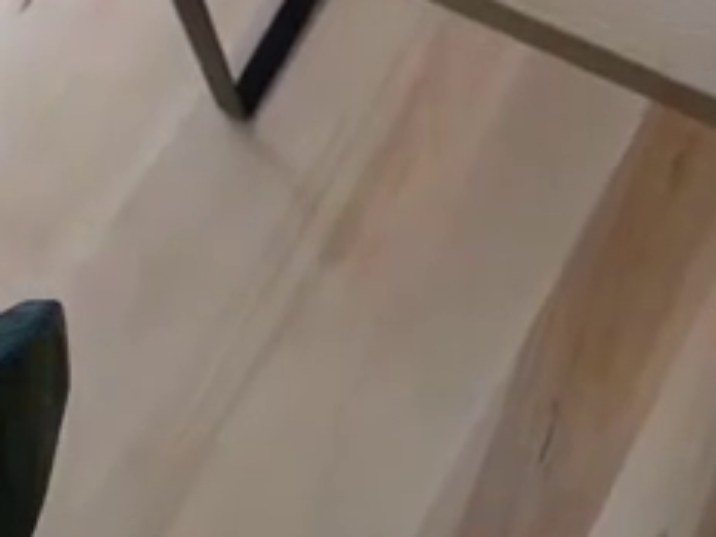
[request] The surface at (643, 180): more than 70 cm from the lens or not?
[reply] no
[request] What is the distance between the camera and the surface at (131, 168)? Tell me briefly.
[reply] Roughly 33.9 cm.
[request] Taking 30 cm as the threshold, is the surface at (54, 399) beyond it from the camera?
[reply] no
